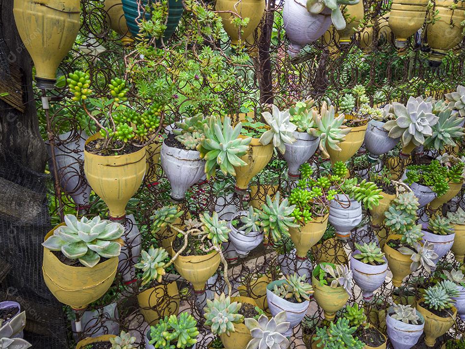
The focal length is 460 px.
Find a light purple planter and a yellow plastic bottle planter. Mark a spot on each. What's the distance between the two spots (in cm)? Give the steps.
Light purple planter: pixel (286, 306), depth ≈ 113.6 cm
Yellow plastic bottle planter: pixel (115, 176), depth ≈ 83.7 cm
Offset across the image ≈ 46.4 cm
Depth offset = 113.6 - 83.7 = 29.9 cm
Straight-line distance = √(offset across the image² + depth offset²) = √(46.4² + 29.9²) = 55.2 cm
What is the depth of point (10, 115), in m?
0.878
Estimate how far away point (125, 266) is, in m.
1.051
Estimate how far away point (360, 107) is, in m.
1.223
